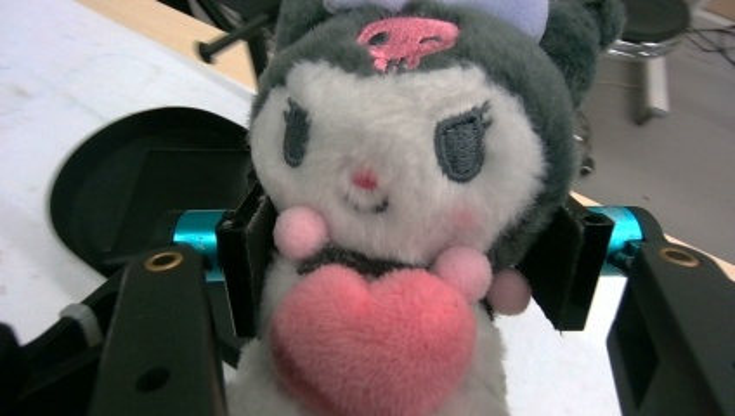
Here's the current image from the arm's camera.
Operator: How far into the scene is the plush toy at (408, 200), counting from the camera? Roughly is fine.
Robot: 7 cm.
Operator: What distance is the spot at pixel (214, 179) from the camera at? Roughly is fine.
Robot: It's 31 cm away.
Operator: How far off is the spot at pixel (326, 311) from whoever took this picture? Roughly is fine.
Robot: I'd say 7 cm.
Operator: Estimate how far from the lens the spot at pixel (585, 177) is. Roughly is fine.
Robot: 123 cm.
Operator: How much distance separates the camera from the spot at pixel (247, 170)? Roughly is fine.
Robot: Approximately 31 cm.
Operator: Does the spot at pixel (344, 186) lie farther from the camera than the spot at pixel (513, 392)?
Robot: no
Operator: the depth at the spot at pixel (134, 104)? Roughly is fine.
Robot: Maybe 37 cm.
